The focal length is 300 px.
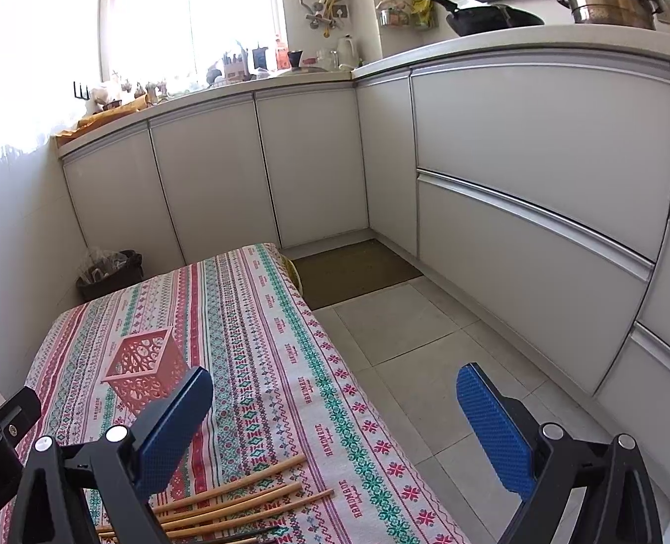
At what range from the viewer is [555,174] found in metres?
0.436

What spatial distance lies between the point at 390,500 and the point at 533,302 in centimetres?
56.5

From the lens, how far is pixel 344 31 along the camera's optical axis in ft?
4.328

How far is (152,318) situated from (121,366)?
0.793ft

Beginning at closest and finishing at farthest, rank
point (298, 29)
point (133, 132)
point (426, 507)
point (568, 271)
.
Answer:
point (426, 507) < point (568, 271) < point (133, 132) < point (298, 29)

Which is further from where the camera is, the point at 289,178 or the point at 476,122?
the point at 289,178

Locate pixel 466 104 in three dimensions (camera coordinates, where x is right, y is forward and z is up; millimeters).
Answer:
(307, 590, 396)

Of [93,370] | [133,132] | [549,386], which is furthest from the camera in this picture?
[133,132]

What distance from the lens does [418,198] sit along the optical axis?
3.017 ft

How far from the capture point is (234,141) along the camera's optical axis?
98.9 cm

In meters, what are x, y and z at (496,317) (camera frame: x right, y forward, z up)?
(0.423, 0.710, -0.116)

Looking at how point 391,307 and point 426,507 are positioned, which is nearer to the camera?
point 426,507

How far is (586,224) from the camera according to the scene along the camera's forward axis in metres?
0.401

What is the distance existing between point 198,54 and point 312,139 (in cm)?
99.2

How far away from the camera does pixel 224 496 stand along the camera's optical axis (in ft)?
0.698

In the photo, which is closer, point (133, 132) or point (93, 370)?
point (93, 370)

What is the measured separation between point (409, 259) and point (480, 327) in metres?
0.419

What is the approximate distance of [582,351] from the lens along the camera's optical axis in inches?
17.79

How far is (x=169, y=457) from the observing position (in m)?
0.069

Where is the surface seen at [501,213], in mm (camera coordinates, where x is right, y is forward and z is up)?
(376, 608, 136)

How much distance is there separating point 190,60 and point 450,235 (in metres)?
1.615

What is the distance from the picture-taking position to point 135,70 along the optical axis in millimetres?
1133

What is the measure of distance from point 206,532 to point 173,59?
75.49 inches
